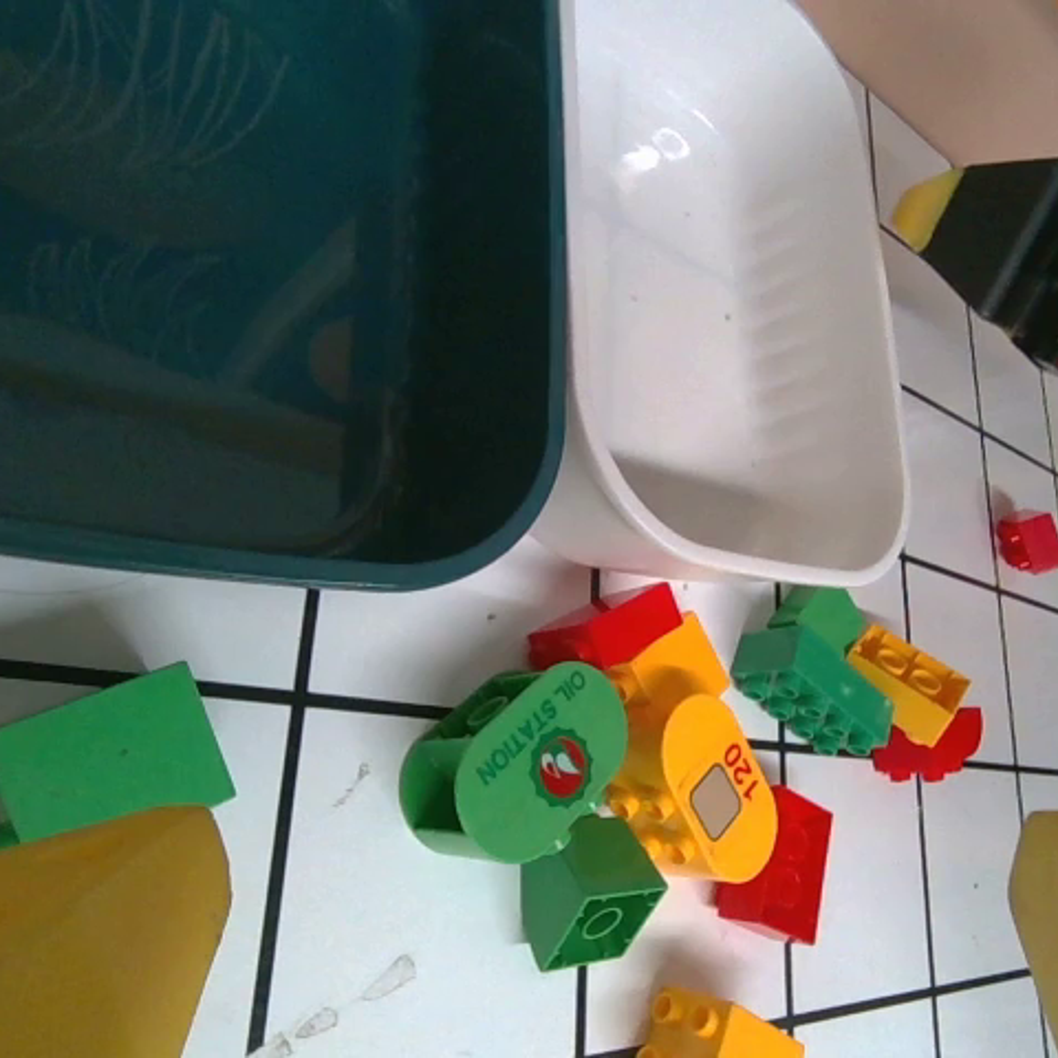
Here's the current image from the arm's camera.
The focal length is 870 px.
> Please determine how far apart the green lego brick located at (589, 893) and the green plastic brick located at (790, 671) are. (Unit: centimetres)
About 11.9cm
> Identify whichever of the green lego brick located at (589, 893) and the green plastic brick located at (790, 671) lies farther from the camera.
The green plastic brick
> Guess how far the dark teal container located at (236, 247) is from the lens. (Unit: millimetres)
About 244mm
